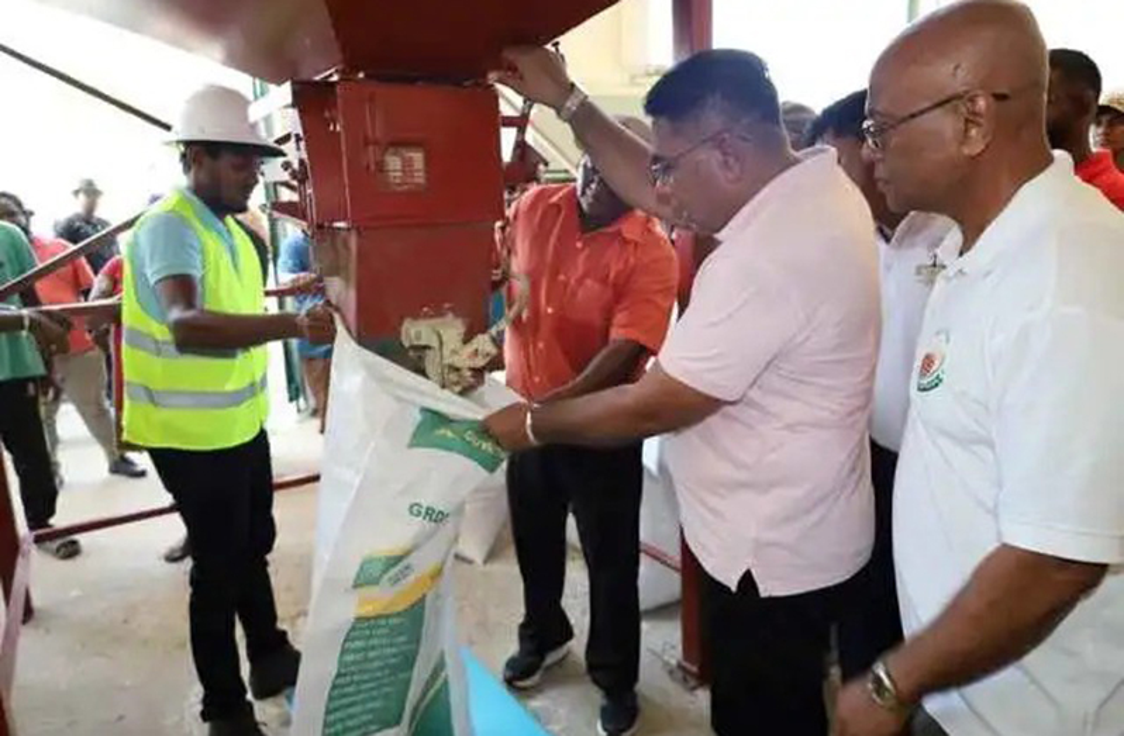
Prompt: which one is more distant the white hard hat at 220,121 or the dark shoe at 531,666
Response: The dark shoe, by depth.

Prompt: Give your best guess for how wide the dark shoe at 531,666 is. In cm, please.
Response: My estimate is 9.9 centimetres.

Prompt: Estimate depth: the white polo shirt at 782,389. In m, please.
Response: Roughly 1.954 metres.

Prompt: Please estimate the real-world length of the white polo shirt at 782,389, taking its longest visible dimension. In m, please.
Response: About 0.787 metres, I think.

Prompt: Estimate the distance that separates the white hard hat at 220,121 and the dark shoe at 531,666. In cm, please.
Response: Around 160.6 centimetres, point to point.

